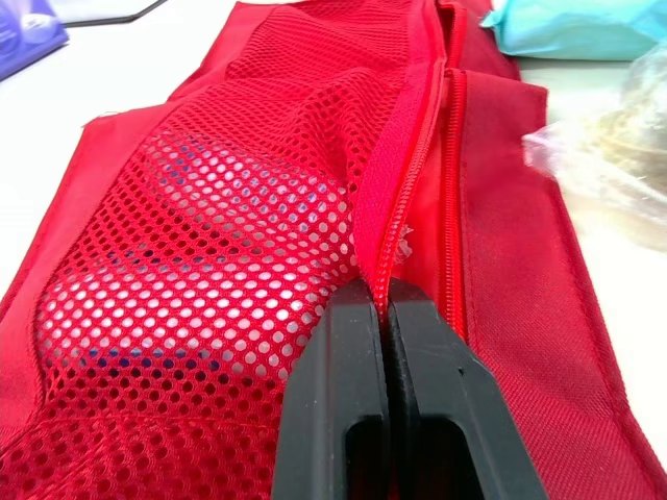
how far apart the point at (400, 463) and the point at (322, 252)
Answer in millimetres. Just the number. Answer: 58
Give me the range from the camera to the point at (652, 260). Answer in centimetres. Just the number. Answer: 11.5
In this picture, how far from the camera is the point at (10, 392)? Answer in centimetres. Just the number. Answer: 10.5
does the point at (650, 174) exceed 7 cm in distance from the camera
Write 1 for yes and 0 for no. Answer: 1
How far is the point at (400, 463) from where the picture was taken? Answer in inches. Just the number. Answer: 2.4
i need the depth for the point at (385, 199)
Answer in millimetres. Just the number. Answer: 104
